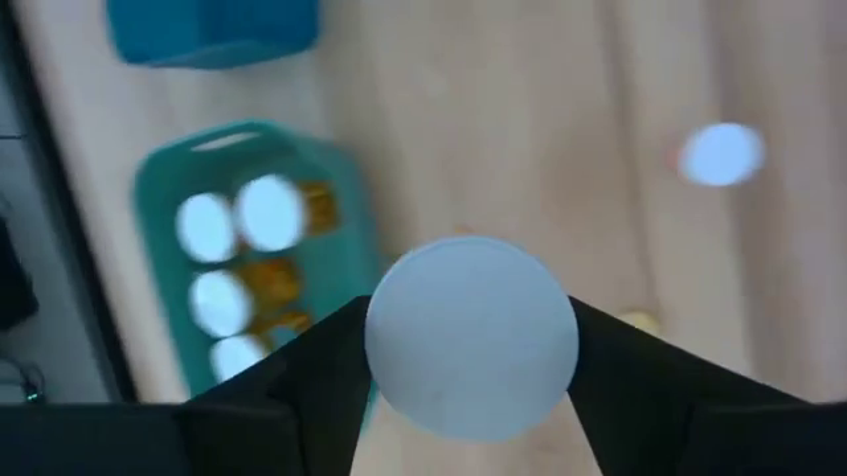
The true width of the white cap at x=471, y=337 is 1.7 in.
